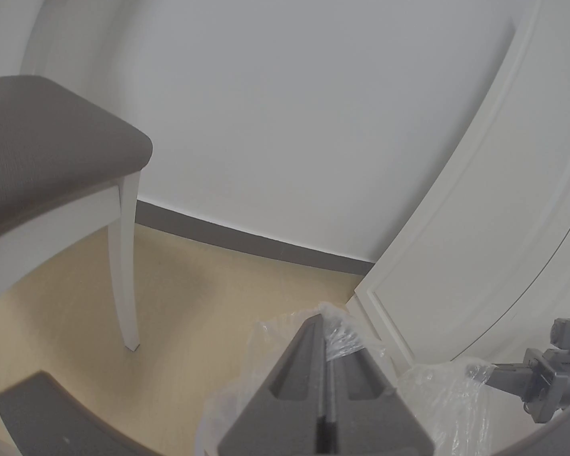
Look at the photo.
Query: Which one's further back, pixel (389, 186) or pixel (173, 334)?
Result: pixel (389, 186)
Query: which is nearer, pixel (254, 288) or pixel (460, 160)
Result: pixel (460, 160)
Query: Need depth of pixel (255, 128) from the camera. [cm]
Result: 56.6cm
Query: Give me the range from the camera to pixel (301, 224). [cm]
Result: 78.4cm
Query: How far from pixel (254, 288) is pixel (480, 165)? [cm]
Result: 78.4cm
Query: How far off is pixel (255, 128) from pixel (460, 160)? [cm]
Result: 61.8cm
